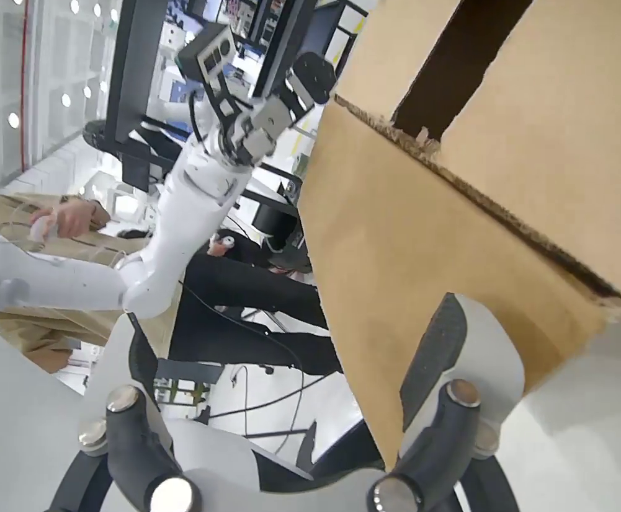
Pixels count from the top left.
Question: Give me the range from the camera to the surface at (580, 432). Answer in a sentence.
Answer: The camera's distance to the surface at (580, 432) comes out to 7.4 inches.

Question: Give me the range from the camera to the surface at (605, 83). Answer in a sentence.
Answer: The camera's distance to the surface at (605, 83) comes out to 3.6 inches.

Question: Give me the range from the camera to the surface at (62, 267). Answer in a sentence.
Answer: The camera's distance to the surface at (62, 267) comes out to 19.3 inches.

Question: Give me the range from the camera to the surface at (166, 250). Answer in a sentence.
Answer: The camera's distance to the surface at (166, 250) comes out to 21.9 inches.

